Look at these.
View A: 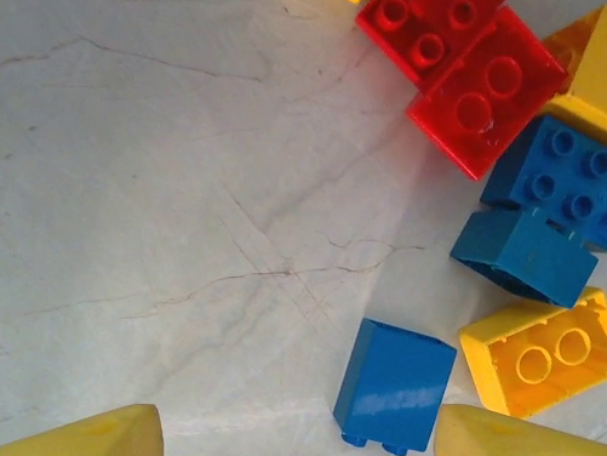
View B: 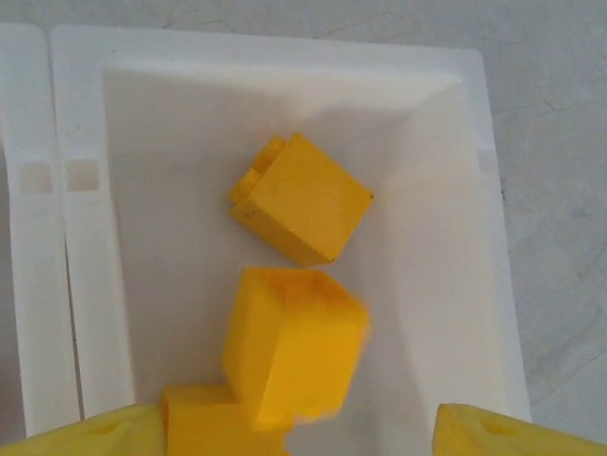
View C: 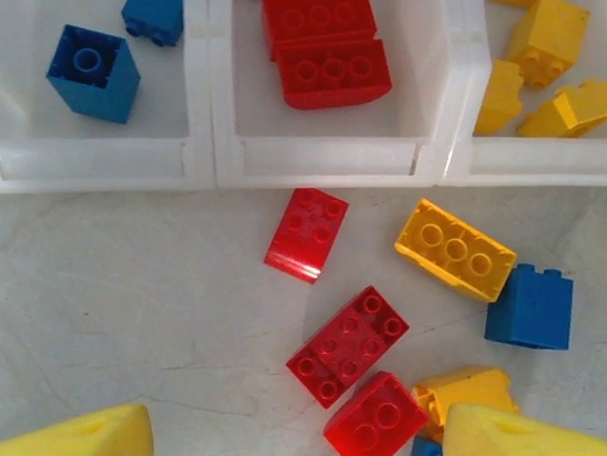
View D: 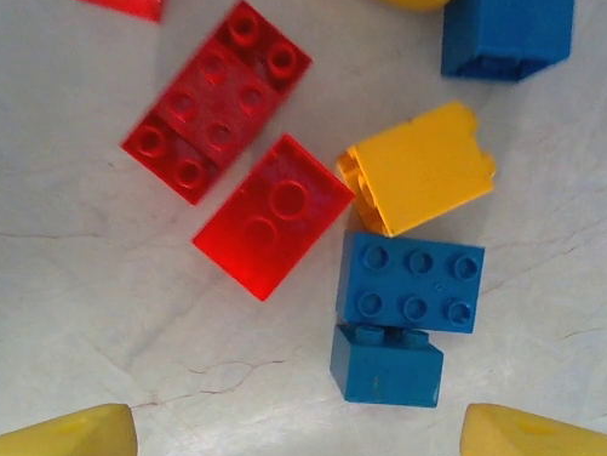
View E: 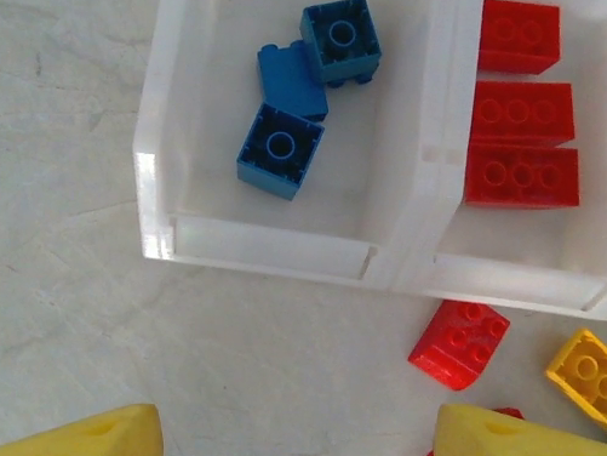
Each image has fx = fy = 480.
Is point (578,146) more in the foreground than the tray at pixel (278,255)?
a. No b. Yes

a

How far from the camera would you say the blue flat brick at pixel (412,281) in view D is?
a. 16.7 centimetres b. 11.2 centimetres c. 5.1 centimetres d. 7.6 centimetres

a

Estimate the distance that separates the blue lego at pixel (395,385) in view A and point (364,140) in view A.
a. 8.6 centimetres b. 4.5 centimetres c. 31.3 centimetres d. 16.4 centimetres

a

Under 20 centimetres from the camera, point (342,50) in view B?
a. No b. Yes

b

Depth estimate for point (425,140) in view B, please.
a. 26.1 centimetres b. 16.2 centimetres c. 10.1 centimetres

b

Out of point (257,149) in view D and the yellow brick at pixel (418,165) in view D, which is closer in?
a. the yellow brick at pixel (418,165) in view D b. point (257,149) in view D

a

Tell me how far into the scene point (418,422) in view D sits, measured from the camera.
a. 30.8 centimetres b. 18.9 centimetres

b

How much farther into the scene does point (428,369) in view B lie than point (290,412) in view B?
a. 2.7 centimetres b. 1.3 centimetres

a

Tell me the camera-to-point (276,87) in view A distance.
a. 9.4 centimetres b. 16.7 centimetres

b

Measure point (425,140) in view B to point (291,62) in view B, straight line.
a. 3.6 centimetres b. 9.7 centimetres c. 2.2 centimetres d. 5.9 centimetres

d

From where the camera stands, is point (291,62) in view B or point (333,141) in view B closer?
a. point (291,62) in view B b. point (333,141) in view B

a

